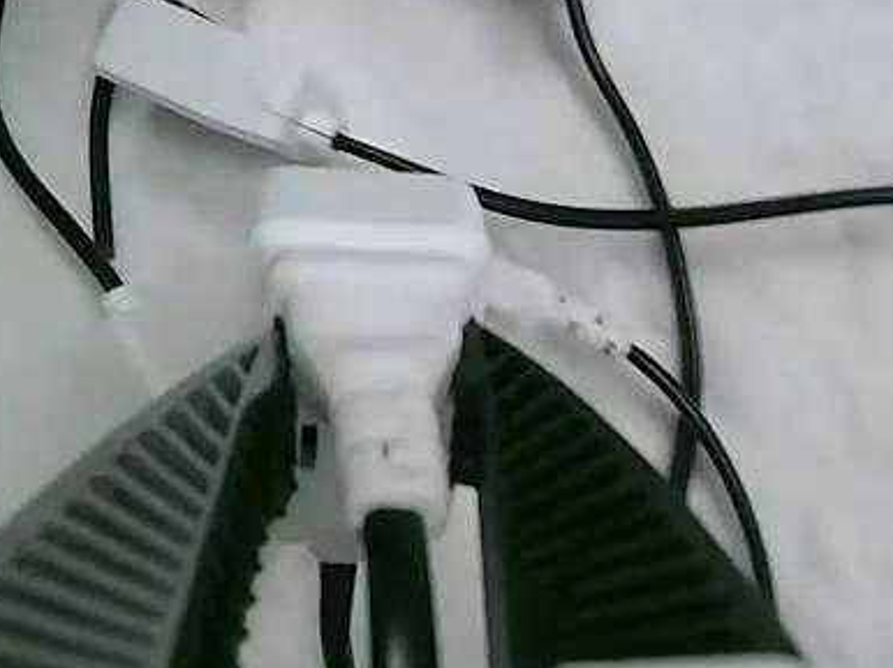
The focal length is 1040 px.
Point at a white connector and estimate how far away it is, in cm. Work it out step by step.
Pixel: (195, 68)
Edge pixels: (107, 30), (339, 129)
Apparent span = sqrt((339 - 107)^2 + (129 - 30)^2) = 252 px
Physical span ≈ 6.1 cm
Depth = focal length * physical span / apparent span = 1040 * 6.1 / 252 = 25.2 cm
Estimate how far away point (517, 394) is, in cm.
11.8
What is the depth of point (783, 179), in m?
0.204
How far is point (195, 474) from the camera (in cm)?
10.3
